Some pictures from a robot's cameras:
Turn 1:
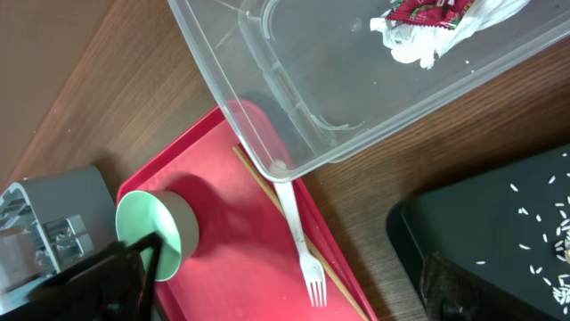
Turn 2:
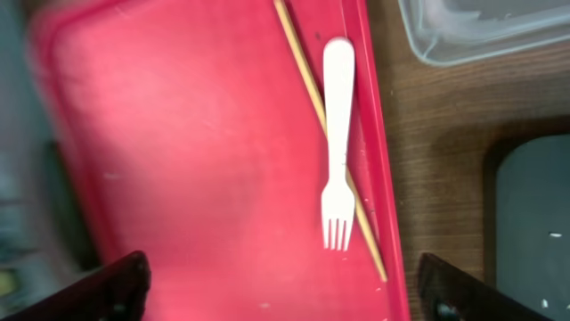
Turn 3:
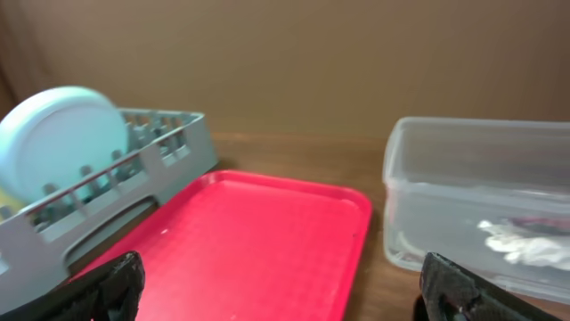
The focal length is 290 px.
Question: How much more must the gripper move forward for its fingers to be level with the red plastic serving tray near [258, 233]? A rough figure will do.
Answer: about 239 millimeters

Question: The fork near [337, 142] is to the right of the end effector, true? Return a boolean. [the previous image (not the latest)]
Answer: true

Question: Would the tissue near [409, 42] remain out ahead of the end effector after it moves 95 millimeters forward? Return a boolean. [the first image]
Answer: true

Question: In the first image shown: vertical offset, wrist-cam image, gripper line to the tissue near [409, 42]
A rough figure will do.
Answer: 61 millimeters up

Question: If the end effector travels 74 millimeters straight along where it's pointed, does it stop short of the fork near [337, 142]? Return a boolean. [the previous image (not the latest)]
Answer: true

